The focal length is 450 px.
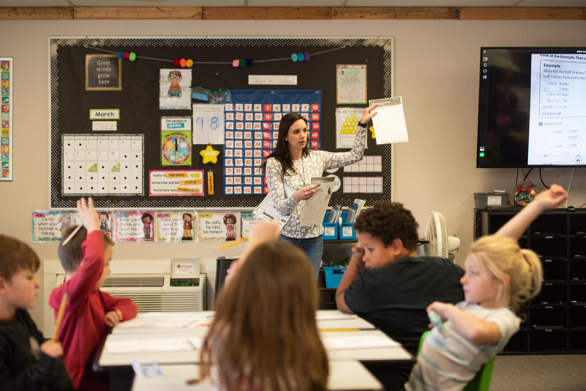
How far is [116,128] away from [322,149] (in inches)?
64.8

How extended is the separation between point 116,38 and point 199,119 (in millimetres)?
902

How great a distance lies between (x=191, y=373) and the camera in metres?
1.12

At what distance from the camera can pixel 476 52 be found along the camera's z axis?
3639 mm

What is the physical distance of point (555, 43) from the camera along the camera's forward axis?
366cm

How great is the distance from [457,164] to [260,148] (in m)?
1.61

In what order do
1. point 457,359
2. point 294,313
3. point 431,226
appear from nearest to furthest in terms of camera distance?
point 294,313
point 457,359
point 431,226

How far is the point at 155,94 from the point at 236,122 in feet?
2.24

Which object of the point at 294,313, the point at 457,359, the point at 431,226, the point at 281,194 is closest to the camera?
the point at 294,313

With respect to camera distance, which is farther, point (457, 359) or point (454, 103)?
point (454, 103)

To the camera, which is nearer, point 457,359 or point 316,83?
point 457,359

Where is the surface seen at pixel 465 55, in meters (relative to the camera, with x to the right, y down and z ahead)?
(1.41, -1.14, 3.64)

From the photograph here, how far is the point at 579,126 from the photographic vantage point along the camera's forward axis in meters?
3.36

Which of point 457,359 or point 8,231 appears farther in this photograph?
point 8,231

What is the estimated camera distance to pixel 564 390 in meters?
2.64

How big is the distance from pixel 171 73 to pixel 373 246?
8.38 feet

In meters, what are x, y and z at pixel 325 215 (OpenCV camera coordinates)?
(0.26, 0.16, 3.54)

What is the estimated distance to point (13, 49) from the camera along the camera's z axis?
11.5 feet

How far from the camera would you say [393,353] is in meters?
1.26

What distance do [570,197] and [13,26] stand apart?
469cm

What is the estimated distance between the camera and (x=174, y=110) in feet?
11.6

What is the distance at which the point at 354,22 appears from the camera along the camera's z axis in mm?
3580

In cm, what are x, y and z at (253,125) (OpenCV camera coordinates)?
(-32, -56, 356)
